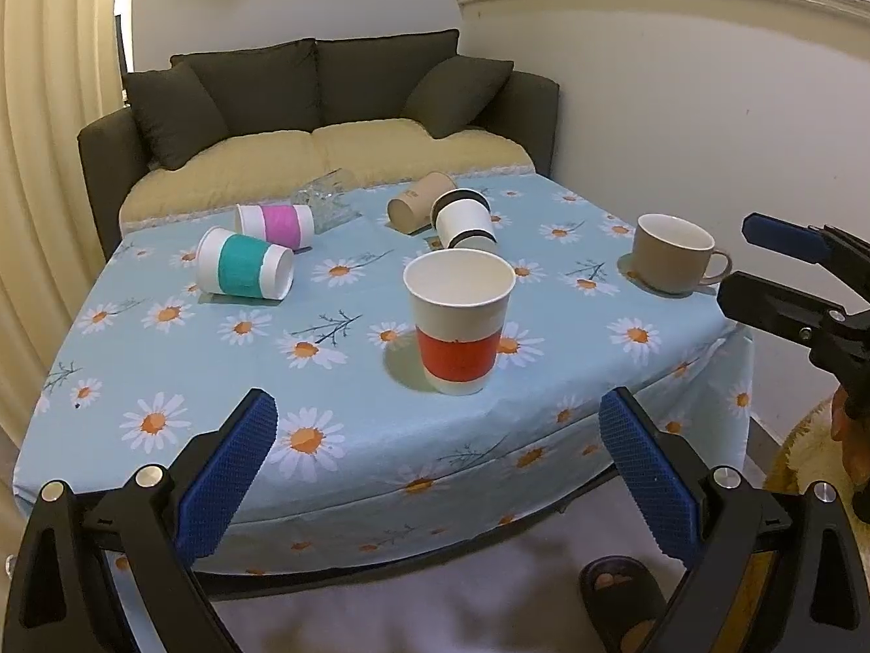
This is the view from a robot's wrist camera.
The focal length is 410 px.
> With zero at the image's left edge, would a horizontal ruler reading at the beige mug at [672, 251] exceed one at the red-banded cup at [458, 289]?
Options: no | yes
yes
> To line the teal-banded cup at [240, 265] up vertically with the beige mug in the picture, must the teal-banded cup at [240, 265] slide to the right?
Options: yes | no
yes
> If the image is cropped to the columns between its left edge and the teal-banded cup at [240, 265]'s center, is the red-banded cup at [458, 289]'s center inside the crop?
Options: no | yes
no
